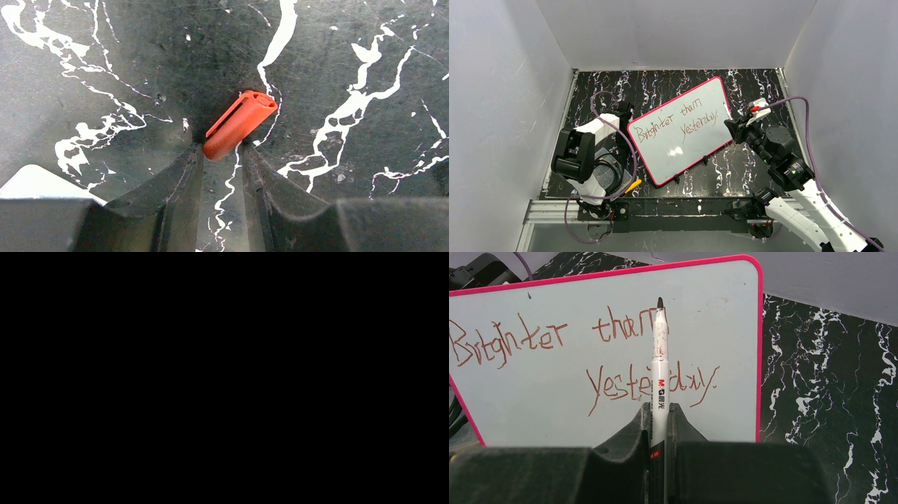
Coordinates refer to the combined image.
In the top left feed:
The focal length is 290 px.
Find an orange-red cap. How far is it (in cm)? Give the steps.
Location: (240, 123)
Edges: (225, 111), (247, 135)
Apparent size = √((247 − 225)² + (135 − 111)²) = 33 px
Real size ≈ 1.5 cm
Depth = focal length × real size / apparent size = 290 × 1.5 / 33 = 13.2 cm
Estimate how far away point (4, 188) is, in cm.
16.2
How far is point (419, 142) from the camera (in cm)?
14.6
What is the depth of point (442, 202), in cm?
3.4
